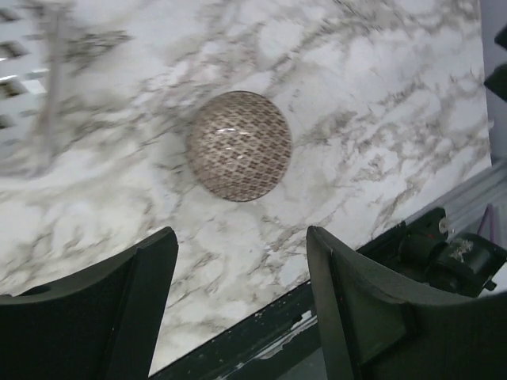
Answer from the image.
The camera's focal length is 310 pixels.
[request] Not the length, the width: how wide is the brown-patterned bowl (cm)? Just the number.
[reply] 11.1
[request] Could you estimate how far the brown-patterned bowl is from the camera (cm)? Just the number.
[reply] 30.1
